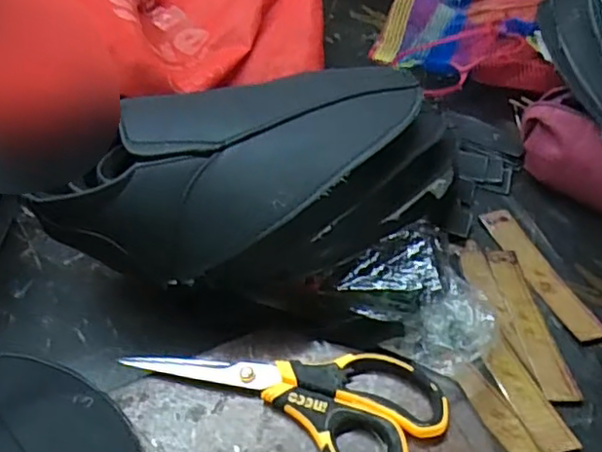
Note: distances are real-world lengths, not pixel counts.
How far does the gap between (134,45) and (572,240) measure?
381 millimetres

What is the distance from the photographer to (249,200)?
368mm

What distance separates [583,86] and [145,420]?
1.306 feet

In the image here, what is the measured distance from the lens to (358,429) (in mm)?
379

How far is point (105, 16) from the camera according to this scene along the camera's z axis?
504 millimetres

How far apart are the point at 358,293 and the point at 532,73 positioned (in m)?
0.29

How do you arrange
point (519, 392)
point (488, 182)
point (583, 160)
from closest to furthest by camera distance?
point (519, 392) → point (583, 160) → point (488, 182)

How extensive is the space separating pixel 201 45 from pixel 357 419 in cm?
39.1

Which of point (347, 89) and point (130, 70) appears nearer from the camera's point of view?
point (347, 89)

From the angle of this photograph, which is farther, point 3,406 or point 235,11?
point 235,11

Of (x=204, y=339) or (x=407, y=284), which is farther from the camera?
(x=204, y=339)

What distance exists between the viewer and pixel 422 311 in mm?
399

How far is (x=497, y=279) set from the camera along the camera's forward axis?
0.47 metres

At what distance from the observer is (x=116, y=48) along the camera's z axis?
19.40 inches

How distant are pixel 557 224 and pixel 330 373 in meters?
0.24

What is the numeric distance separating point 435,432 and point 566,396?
0.10m

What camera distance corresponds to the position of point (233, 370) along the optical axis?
39.3cm

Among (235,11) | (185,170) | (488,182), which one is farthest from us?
(235,11)

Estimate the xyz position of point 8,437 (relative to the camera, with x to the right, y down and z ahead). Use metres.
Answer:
(-0.168, 0.122, 0.359)

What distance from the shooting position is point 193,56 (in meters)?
0.60

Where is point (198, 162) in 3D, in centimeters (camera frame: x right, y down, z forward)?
(-6.1, -3.8, 37.0)

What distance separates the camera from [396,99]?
0.41 m

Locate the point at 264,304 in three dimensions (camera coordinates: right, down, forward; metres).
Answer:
(-0.026, 0.056, 0.442)
